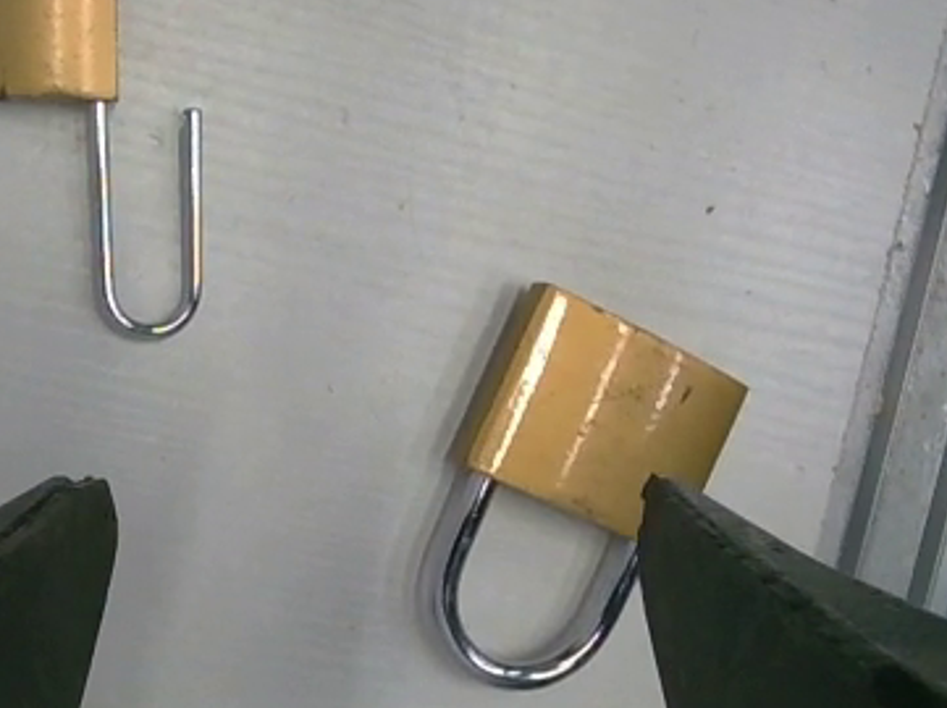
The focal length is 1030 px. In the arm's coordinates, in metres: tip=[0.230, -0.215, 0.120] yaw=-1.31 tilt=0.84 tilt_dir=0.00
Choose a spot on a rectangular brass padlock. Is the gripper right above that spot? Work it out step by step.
Rectangular brass padlock: at (43, 27)
Where the gripper would land: (256, 422)
Error right in the picture ~ -0.047 m
Error up in the picture ~ 0.086 m
Picture right, in the arm's axes = (cos(yaw), sin(yaw)) = (cos(-1.31), sin(-1.31)) = (0.258, -0.966)
Picture up, in the arm's axes = (-sin(yaw), cos(yaw)) = (0.966, 0.258)
Move = error right * picture right + error up * picture up = -0.047 * (0.258, -0.966) + 0.086 * (0.966, 0.258) = (0.071, 0.068) m
Target = tip + move = (0.230, -0.215) + (0.071, 0.068) = (0.301, -0.147) m
Length of the move = sqrt(0.071**2 + 0.068**2) = 0.098 m
Lined up (within 0.02 m)? 0.098 >= 0.02, so no
